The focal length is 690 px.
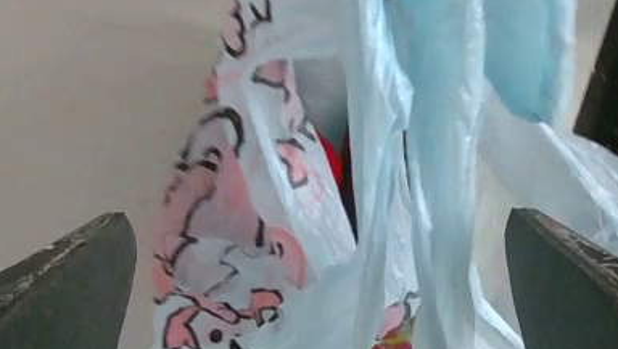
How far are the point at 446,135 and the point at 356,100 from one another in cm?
1.8

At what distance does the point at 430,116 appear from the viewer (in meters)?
0.13

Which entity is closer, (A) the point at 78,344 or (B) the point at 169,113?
(A) the point at 78,344

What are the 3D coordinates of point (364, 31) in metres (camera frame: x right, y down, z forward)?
(0.010, -0.025, 0.121)

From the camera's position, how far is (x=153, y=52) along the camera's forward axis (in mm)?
491

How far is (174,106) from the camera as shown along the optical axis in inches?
18.86

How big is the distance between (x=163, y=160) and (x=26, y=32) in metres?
0.14

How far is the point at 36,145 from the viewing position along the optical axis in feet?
1.55

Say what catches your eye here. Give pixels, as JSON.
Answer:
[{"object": "hanging bag", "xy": [395, 235]}]

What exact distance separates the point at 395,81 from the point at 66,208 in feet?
1.25

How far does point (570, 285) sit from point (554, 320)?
0.01 meters

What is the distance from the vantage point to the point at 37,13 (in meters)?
0.50

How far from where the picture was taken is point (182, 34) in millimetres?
494

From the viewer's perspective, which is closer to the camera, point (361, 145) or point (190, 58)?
point (361, 145)

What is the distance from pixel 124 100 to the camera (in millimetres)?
481

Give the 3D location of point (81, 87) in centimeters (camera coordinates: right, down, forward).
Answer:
(-15.9, -6.1, 48.4)

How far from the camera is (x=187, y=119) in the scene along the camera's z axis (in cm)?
47.6
